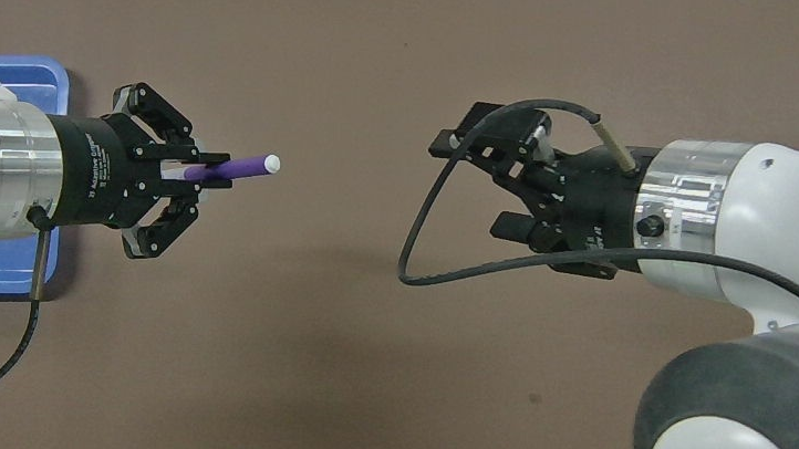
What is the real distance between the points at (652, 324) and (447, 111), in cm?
33.9
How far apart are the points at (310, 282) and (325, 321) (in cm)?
4.7
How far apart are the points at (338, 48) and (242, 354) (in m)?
0.372
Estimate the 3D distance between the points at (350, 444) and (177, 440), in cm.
19.0
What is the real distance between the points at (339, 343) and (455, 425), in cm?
15.9
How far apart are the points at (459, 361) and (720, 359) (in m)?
0.560
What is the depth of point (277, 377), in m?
0.849
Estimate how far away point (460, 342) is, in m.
0.859
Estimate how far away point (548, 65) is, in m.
0.905
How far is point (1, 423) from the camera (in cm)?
83.3
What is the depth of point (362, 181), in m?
0.884
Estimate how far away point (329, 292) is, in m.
0.860
